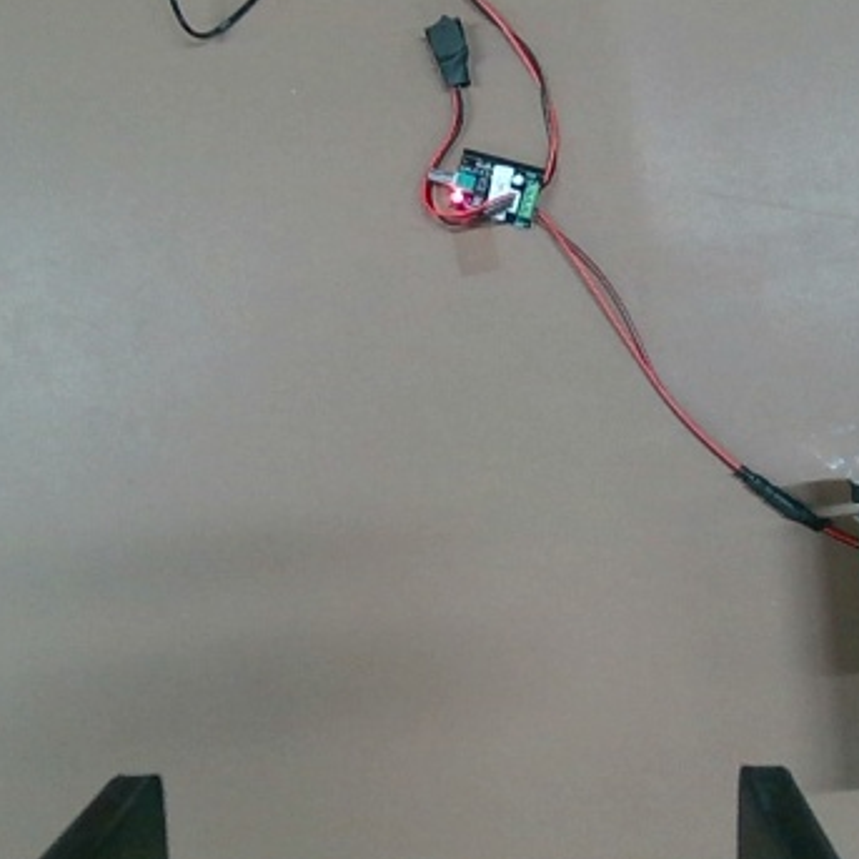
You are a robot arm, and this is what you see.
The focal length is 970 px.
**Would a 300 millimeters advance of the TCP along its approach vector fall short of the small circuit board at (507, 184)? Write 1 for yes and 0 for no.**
1

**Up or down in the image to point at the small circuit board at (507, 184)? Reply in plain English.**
It's up.

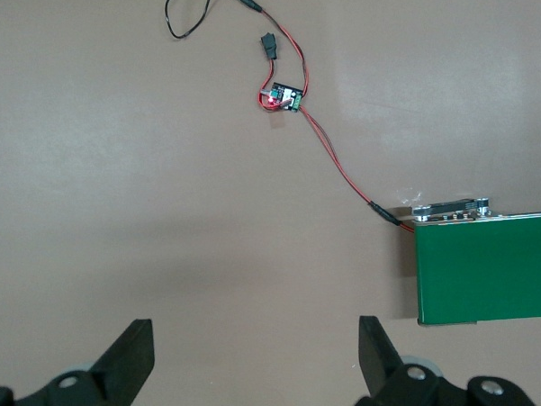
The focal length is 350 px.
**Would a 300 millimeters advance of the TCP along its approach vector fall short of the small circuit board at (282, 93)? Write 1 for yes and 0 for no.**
1

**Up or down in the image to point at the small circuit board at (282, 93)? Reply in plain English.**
It's up.

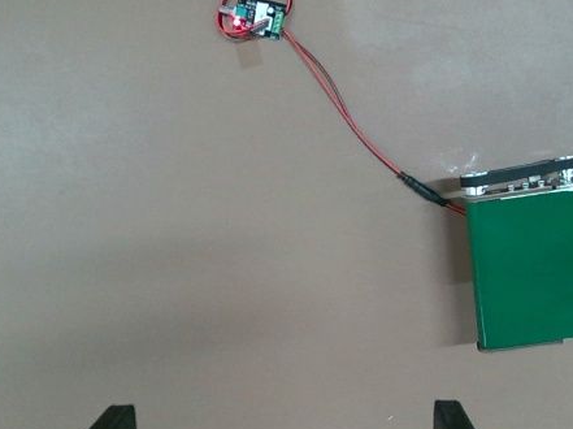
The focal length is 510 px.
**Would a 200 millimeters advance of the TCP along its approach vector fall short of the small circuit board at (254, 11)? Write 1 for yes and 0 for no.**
1

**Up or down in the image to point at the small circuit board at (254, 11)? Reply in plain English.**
It's up.

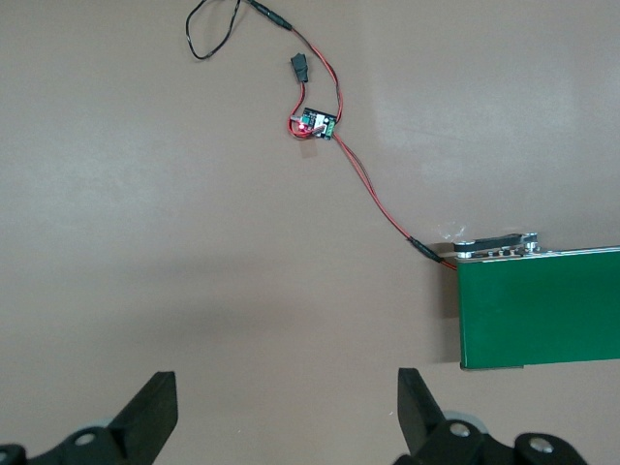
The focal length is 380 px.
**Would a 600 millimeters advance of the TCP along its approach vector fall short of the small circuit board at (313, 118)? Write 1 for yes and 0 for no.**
0

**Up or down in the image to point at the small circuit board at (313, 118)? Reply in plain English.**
It's up.

